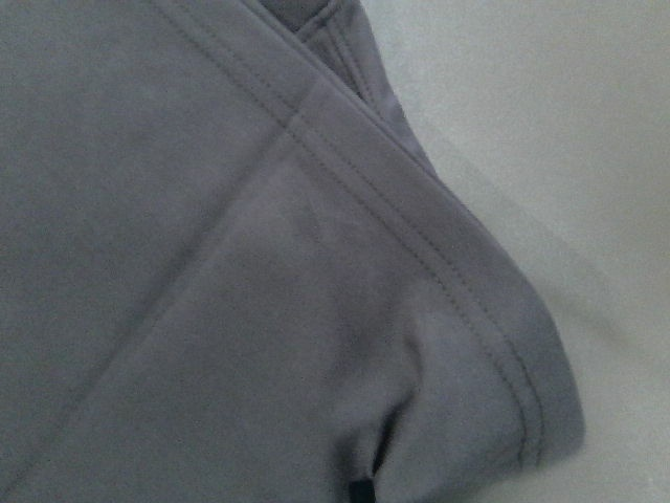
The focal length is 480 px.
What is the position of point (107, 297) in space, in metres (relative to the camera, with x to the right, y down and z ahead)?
(-0.076, 0.016, 0.161)

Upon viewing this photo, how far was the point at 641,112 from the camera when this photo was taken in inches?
5.94

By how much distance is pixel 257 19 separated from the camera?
0.525 feet

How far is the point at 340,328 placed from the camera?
0.153m

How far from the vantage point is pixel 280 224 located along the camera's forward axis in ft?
0.513

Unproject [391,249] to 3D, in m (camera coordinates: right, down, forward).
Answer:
(0.017, 0.000, 0.153)

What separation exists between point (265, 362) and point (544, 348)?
0.282ft

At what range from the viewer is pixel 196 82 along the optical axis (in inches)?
6.36

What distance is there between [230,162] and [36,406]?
10.4 centimetres

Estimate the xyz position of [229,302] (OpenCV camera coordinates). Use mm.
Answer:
(-34, 17, 157)

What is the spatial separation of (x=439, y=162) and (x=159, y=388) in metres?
0.116

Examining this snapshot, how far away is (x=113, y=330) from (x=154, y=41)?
3.86 inches

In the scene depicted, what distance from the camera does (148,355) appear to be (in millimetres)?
158

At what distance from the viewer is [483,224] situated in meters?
0.151

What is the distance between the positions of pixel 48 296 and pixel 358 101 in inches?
4.81

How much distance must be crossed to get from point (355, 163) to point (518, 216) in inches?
2.13

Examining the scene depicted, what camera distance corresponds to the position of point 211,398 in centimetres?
15.6

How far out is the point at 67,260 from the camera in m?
0.163
